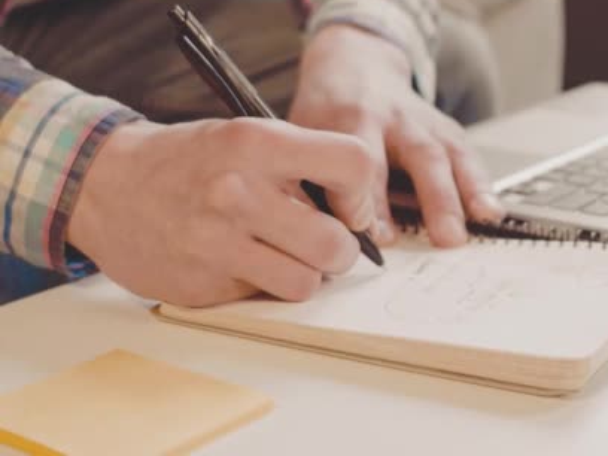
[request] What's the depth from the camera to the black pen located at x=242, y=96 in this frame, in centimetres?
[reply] 67.4 centimetres
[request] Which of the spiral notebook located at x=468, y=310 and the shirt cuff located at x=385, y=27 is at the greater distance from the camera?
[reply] the shirt cuff
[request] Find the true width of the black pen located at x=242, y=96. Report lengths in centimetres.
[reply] 1.3 centimetres
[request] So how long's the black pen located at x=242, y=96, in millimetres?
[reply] 134 millimetres
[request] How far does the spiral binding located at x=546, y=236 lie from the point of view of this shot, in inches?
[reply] 28.2 inches
